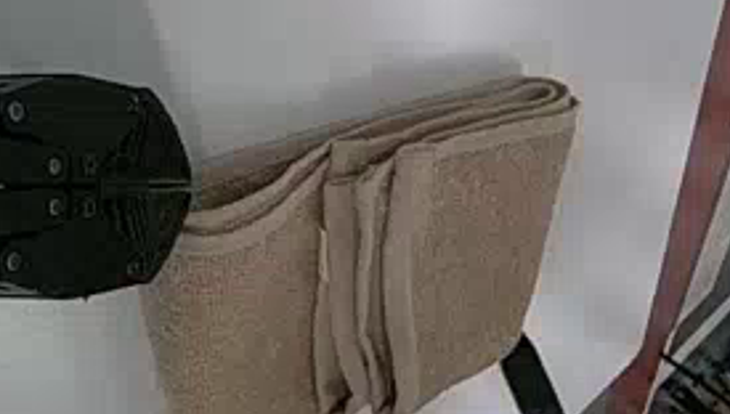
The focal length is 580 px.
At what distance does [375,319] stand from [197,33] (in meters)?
0.160

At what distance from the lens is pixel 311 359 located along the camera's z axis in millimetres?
298

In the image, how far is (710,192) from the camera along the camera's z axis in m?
3.537

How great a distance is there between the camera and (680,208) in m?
3.345

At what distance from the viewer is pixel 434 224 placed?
27.5 centimetres

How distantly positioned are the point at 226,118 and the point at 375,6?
0.253 feet

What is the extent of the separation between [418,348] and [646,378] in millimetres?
5684

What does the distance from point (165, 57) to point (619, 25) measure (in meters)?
0.286

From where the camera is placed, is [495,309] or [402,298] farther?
[495,309]

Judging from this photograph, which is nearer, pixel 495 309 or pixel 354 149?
pixel 354 149

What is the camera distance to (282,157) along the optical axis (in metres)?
0.239

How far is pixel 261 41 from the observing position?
21.5 cm

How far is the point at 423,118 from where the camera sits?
0.883 feet

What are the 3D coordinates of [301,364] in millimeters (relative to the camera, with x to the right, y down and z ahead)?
(-32, 79, 293)

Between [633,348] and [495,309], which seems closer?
[495,309]

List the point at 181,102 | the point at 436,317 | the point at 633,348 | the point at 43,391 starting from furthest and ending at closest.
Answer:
the point at 633,348 > the point at 436,317 > the point at 43,391 > the point at 181,102

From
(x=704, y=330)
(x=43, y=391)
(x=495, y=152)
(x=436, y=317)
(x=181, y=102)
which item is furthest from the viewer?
(x=704, y=330)

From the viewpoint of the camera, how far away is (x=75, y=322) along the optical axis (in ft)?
0.761

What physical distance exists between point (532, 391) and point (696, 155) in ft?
10.370

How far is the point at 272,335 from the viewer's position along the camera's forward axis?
0.870 ft

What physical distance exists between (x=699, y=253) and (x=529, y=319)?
4.310 m

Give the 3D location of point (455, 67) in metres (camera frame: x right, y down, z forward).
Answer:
(0.045, -0.070, 0.285)

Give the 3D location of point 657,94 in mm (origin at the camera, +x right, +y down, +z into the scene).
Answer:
(229, -89, 439)
